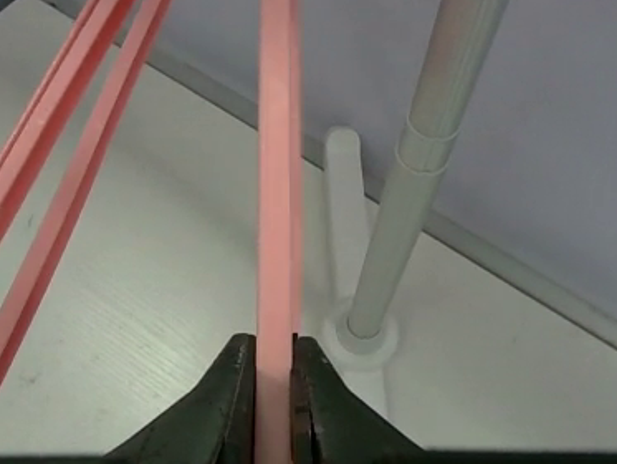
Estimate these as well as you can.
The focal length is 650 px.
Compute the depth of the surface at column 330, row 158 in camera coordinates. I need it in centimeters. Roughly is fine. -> Around 56 cm.
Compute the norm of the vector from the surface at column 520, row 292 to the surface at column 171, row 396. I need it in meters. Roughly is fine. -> They're about 0.29 m apart.
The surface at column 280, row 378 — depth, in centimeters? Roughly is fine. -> Close to 12 cm.
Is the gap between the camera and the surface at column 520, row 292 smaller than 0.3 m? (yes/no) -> No
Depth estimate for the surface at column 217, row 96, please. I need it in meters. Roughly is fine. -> The surface at column 217, row 96 sits about 0.61 m away.
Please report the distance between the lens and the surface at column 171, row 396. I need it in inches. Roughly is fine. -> Estimated at 19 in.
